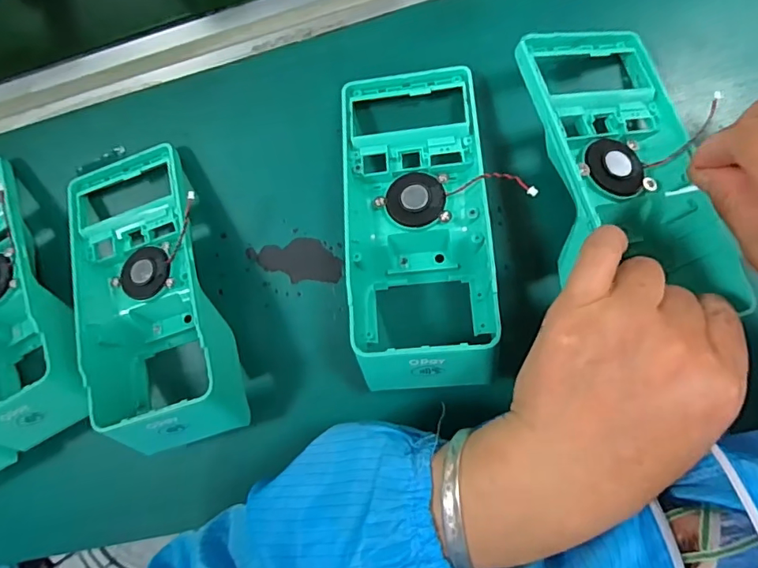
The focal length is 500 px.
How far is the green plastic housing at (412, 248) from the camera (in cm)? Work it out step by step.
Endpoints: (402, 74), (428, 388)
Actual span ≈ 18.4 cm
Span in pixels = √((428 - 402)² + (388 - 74)²) = 315 px
Distance = focal length · actual span / span in pixels = 500 · 18.4 / 315 = 29.2 cm
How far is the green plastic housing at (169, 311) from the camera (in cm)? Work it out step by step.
Endpoints: (103, 166), (181, 446)
Actual span ≈ 18.2 cm
Span in pixels = √((181 - 103)² + (446 - 166)²) = 291 px
Distance = focal length · actual span / span in pixels = 500 · 18.2 / 291 = 31.3 cm
